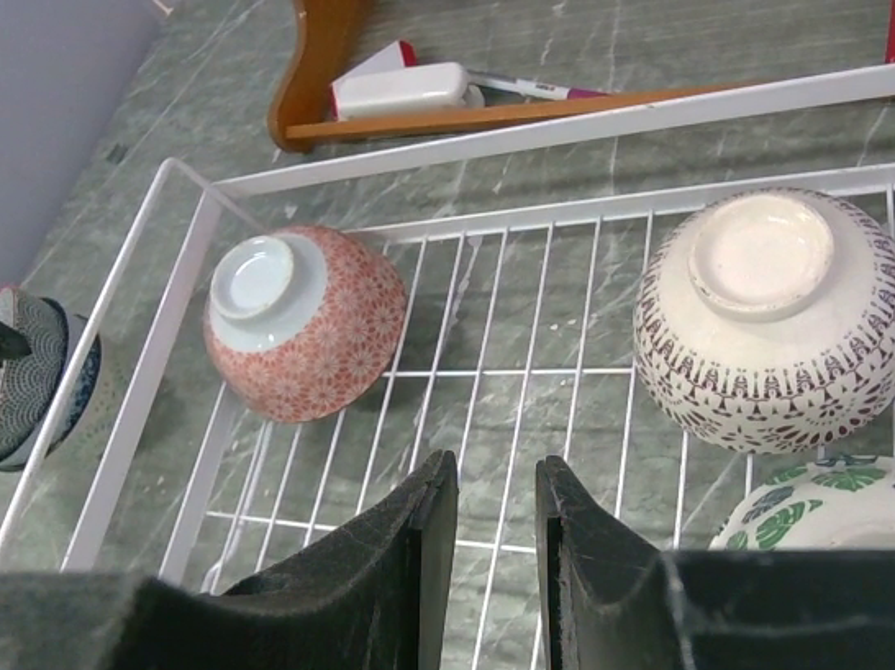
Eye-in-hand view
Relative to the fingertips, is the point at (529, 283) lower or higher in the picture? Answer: higher
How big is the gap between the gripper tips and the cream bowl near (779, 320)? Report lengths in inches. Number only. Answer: 4.9
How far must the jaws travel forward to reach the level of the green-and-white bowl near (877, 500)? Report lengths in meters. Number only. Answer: 0.017
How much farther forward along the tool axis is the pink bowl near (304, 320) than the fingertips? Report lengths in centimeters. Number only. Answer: 14.6
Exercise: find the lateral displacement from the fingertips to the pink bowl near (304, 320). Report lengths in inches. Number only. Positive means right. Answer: -4.1
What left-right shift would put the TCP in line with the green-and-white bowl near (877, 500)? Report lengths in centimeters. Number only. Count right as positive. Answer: 11.3
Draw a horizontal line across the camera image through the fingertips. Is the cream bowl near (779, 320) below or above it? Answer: above
